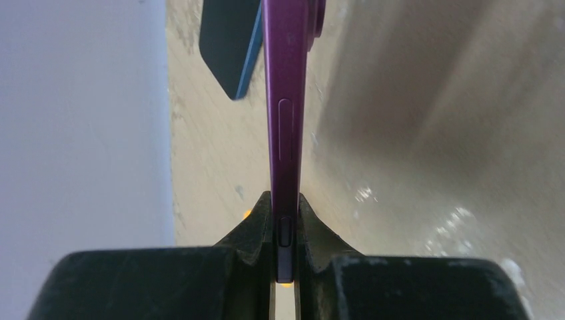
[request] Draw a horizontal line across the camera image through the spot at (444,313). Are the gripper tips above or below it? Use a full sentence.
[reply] The gripper tips appear above the spot at (444,313) in the camera image.
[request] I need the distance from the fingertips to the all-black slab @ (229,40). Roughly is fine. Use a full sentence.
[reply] From the end effector fingertips to the all-black slab @ (229,40) it is 14 cm.
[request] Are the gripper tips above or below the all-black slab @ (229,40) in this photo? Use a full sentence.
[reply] The gripper tips appear below the all-black slab @ (229,40) in the photo.
